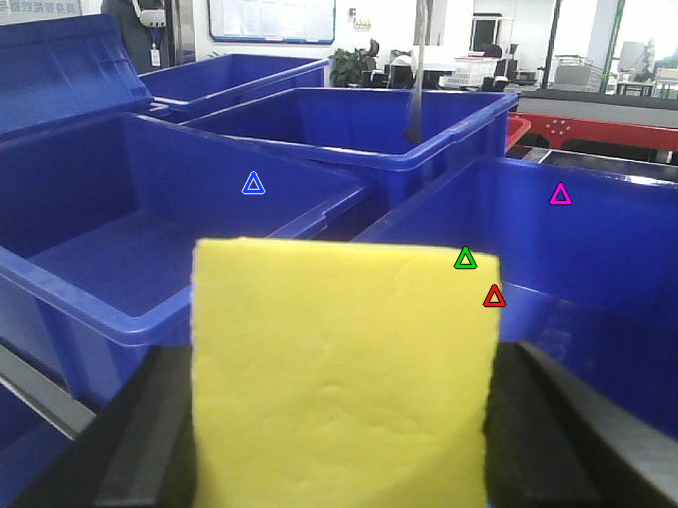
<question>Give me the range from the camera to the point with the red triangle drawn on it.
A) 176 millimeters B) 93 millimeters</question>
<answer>B</answer>
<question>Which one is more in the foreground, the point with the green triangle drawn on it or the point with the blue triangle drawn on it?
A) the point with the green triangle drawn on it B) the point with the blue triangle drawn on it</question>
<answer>A</answer>
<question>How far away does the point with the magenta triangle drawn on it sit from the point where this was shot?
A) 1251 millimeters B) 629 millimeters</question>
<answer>B</answer>
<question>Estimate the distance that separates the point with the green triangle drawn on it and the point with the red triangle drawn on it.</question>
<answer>9 millimeters.</answer>
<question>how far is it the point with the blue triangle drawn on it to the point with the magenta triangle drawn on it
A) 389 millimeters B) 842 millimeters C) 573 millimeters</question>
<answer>A</answer>
